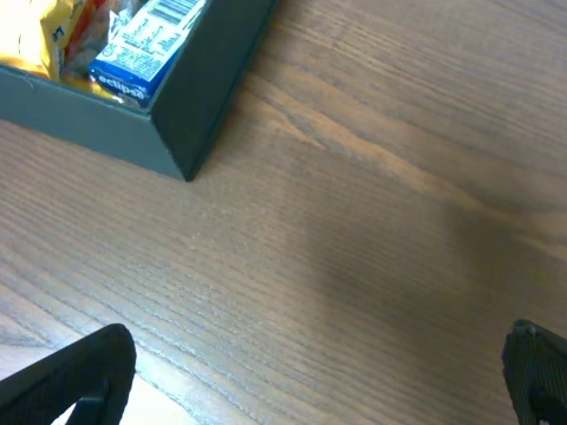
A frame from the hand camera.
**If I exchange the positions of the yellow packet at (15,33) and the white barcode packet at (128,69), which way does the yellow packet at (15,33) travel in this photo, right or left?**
right

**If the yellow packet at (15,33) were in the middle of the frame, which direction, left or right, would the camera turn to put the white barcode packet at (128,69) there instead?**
right

